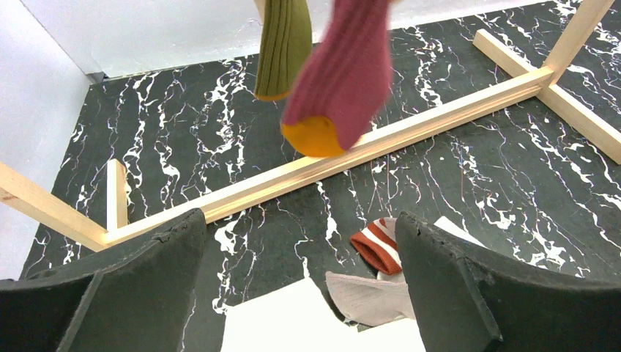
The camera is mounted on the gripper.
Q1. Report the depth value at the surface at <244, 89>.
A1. About 20.4in.

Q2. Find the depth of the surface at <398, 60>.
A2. I'd estimate 20.3in.

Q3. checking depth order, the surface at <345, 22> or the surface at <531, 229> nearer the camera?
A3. Going with the surface at <345, 22>.

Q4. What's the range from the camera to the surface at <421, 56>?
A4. It's roughly 20.2in from the lens.

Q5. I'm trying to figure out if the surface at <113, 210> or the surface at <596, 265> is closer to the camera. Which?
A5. That would be the surface at <596, 265>.

